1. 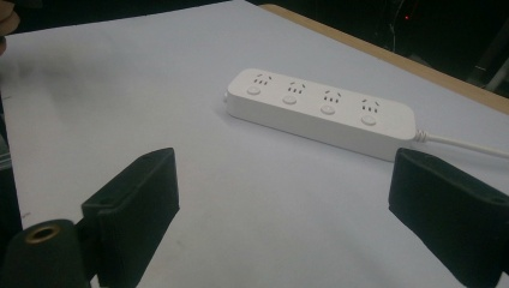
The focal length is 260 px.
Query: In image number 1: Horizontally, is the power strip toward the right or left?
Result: right
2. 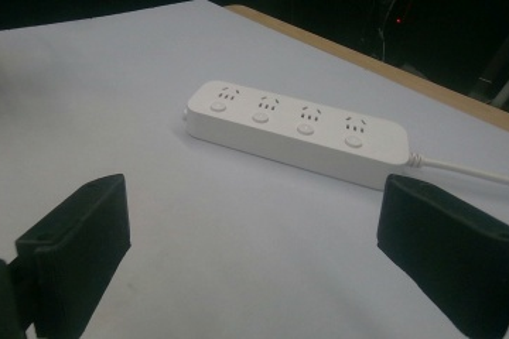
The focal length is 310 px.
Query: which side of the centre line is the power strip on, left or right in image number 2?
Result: right
